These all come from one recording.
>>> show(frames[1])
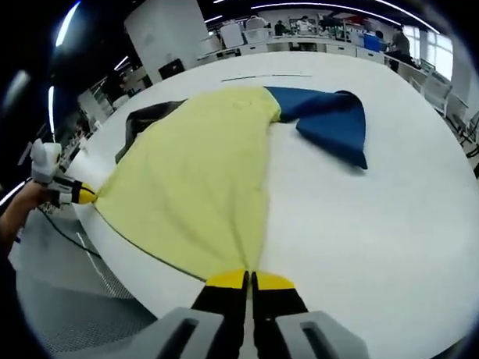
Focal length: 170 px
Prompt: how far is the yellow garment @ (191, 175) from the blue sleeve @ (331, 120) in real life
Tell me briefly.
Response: Approximately 21.6 cm.

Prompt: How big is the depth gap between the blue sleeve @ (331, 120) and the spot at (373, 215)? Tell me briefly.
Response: Around 9.1 cm deeper.

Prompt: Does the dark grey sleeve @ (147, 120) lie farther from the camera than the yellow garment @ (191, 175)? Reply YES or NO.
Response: YES

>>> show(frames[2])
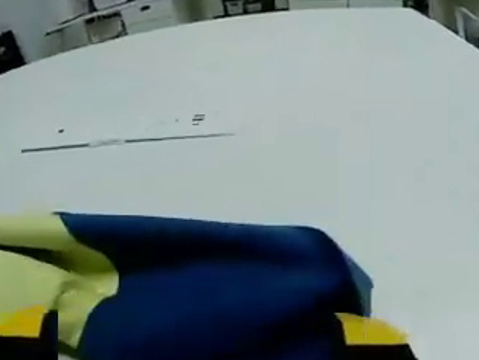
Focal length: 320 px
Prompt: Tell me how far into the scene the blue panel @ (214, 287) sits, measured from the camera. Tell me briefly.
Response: Its depth is about 16.5 cm.

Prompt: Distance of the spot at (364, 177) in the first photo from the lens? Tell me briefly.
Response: Estimated at 14.3 cm.

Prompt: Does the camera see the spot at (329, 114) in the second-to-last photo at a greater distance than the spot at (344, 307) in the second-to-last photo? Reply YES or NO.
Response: YES

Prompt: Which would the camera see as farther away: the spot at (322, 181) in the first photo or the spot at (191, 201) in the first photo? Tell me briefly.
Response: That's the spot at (191, 201) in the first photo.

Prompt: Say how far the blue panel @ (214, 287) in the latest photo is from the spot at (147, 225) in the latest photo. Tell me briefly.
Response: It's about 5.7 cm.

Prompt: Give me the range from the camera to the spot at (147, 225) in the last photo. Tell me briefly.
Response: 18.7 cm.

